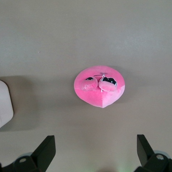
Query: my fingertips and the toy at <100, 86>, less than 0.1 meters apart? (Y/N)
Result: N
